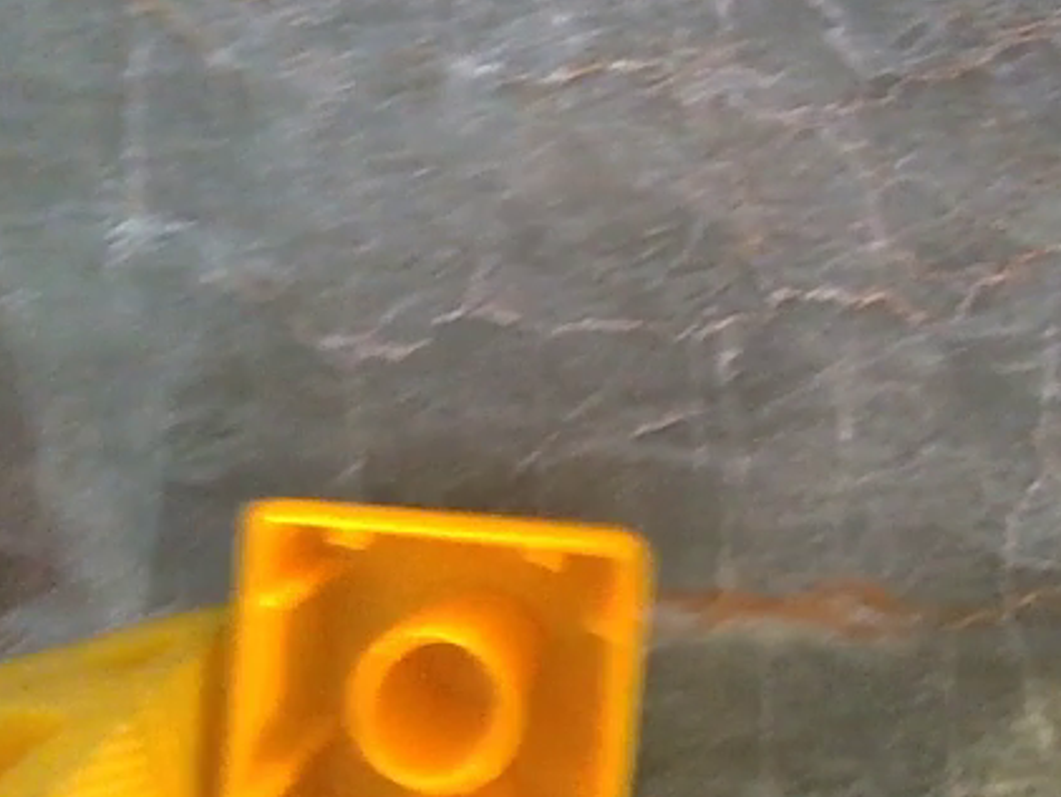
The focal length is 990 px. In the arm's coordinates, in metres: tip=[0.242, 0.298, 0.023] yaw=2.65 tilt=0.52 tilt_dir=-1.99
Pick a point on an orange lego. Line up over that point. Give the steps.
Orange lego: at (434, 694)
Spot straight below the gripper: (679, 633)
Error right in the picture: about -0.019 m
Error up in the picture: about 0.000 m
Picture right, in the arm's axes = (cos(yaw), sin(yaw)) = (cos(2.65), sin(2.65)) = (-0.882, 0.472)
Picture up, in the arm's axes = (-sin(yaw), cos(yaw)) = (-0.472, -0.882)
Move = error right * picture right + error up * picture up = -0.019 * (-0.882, 0.472) + 0.000 * (-0.472, -0.882) = (0.017, -0.009) m
New position = tip + move = (0.242, 0.298) + (0.017, -0.009) = (0.259, 0.289) m
Length of the move = sqrt(0.017^2 + (-0.009)^2) = 0.019 m
Already lined up (within 0.02 m)? 0.019 < 0.02, so yes
